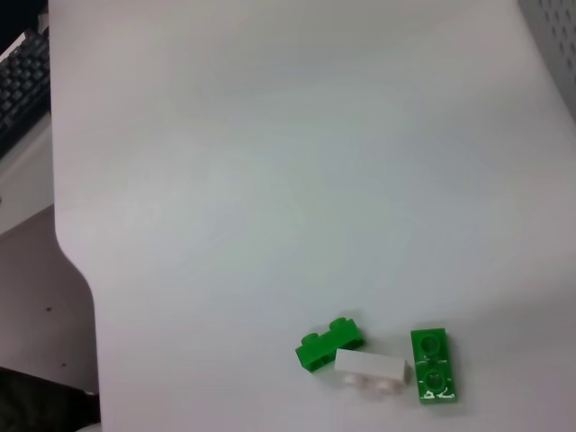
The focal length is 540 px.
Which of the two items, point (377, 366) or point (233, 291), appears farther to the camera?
point (233, 291)

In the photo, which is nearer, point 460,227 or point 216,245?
point 460,227

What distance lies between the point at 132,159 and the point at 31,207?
0.350m

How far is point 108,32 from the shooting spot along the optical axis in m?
0.421

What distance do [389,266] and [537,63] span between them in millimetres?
138

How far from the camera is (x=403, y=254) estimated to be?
27.5cm

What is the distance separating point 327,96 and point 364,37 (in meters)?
0.047

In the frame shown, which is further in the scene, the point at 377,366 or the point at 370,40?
the point at 370,40

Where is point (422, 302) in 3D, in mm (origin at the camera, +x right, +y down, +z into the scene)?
(62, 41, 262)

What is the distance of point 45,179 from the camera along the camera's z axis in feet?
2.152

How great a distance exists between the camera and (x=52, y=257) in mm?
706

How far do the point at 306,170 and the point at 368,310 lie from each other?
91 millimetres

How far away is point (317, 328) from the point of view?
27.3cm

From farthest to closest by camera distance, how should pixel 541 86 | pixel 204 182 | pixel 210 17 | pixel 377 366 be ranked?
pixel 210 17, pixel 204 182, pixel 541 86, pixel 377 366

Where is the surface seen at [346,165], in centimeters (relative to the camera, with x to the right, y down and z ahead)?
(3.0, -3.0, 30.7)

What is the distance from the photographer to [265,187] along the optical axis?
318 millimetres

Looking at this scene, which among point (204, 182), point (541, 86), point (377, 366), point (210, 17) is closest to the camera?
point (377, 366)

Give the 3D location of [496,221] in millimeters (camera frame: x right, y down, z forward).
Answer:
(99, 2, 267)

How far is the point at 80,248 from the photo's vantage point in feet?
1.117

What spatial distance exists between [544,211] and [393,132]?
0.292 feet

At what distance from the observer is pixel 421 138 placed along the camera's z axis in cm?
29.9

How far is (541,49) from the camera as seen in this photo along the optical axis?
0.946ft

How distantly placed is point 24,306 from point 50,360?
0.180 m
